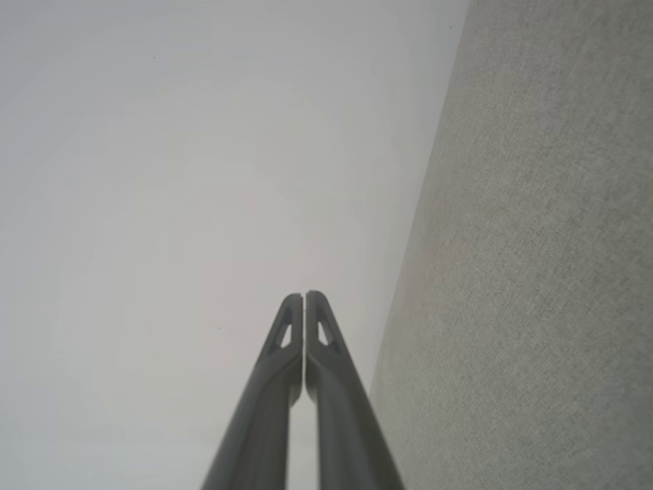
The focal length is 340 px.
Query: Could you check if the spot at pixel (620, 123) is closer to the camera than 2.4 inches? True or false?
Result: False.
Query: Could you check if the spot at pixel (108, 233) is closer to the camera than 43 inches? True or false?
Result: True.
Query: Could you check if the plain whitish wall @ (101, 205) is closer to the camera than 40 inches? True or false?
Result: True.
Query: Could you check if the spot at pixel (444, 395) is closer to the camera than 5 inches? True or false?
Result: False.
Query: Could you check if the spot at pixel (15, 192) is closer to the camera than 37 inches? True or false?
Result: True.
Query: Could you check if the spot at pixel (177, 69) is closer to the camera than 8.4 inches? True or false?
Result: False.
